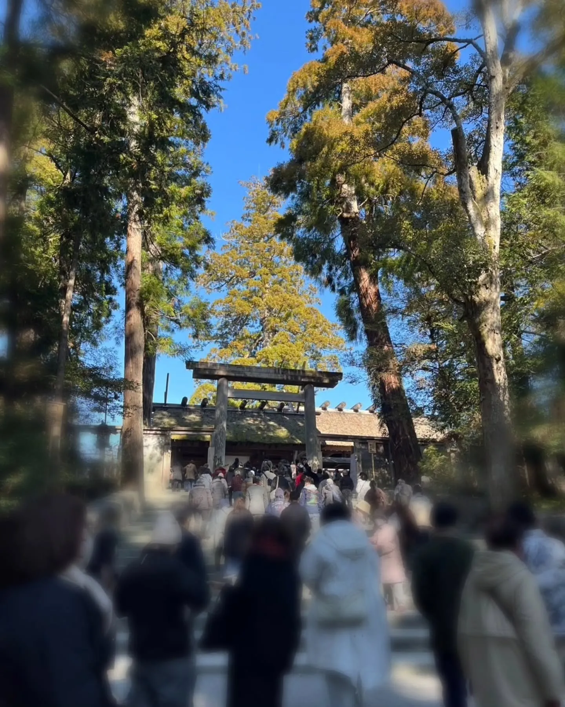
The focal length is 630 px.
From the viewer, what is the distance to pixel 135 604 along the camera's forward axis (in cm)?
301

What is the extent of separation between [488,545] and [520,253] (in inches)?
478

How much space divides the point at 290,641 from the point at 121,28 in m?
8.93

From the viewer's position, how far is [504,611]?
8.91ft

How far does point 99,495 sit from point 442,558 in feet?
28.2

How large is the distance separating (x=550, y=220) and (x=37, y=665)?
13017mm

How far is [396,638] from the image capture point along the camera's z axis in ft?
20.1

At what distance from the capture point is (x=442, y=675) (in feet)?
12.3

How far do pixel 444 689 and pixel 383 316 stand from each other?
13.0m

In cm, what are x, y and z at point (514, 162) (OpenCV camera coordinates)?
(609, -501, 1662)

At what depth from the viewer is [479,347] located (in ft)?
34.4

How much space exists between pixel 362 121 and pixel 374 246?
19.6 feet

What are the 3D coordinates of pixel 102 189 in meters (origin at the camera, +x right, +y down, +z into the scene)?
(-3.12, -2.84, 10.98)

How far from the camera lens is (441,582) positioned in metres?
3.79

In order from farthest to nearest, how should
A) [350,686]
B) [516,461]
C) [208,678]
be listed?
[516,461] > [208,678] > [350,686]

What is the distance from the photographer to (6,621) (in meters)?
2.03

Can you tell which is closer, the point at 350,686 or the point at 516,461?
the point at 350,686

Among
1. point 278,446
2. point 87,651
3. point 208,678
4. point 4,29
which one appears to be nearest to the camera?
point 87,651

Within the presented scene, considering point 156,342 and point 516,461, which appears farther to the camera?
point 156,342

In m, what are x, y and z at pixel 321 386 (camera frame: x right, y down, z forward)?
(1.39, 1.18, 22.62)

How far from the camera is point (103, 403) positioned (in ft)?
44.6

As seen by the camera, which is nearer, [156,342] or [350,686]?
[350,686]

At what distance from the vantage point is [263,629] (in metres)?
3.11
